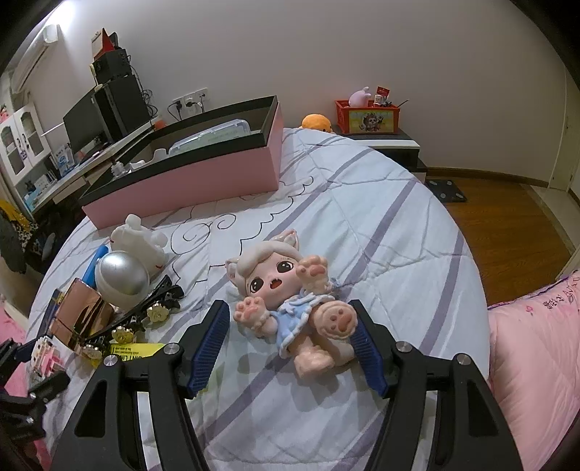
**Say the depth of point [351, 338].**
Approx. 9cm

**Compute the depth of point [355, 434] in camera coordinates.**
Approx. 7cm

**From where this photo was taken, how far away is point [153, 237]?**
Approx. 16cm

**Does point [150, 197] lie farther from the camera than point [266, 411]?**
Yes

**Can you tell me whether point [240, 390] or point [261, 143] is closer to the camera?**
Point [240, 390]

